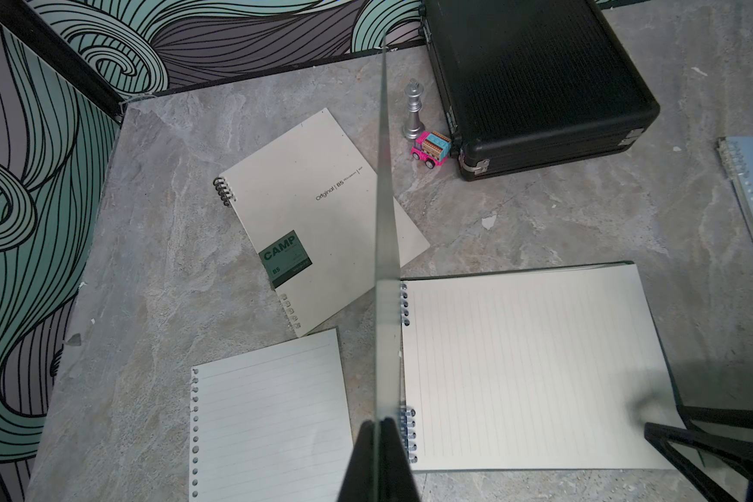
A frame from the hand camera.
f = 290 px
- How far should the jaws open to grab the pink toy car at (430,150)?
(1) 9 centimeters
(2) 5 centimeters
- 2
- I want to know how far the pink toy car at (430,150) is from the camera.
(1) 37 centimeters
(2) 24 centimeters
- 1
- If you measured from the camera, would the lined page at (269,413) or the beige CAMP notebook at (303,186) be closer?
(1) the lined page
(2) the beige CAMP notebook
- 1
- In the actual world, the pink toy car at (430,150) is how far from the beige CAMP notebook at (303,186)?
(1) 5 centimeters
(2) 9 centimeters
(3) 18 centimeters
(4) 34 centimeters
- 3
